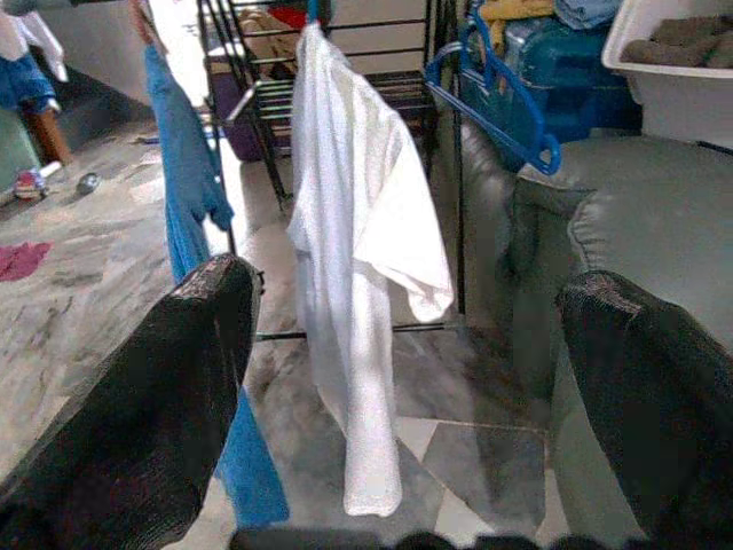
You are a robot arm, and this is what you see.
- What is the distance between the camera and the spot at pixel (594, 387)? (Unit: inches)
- around 3.4 in
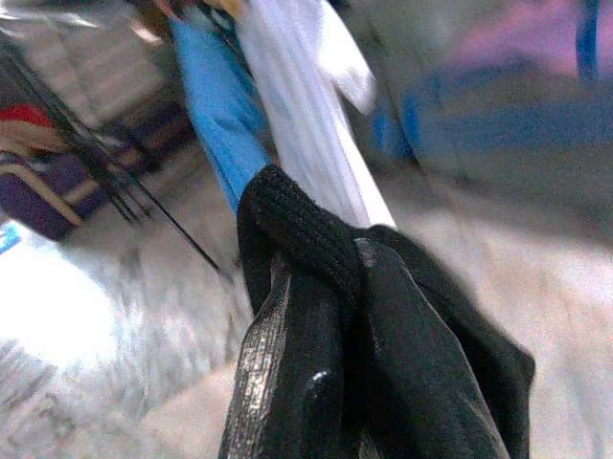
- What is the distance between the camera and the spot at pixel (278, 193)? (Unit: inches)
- around 2.9 in
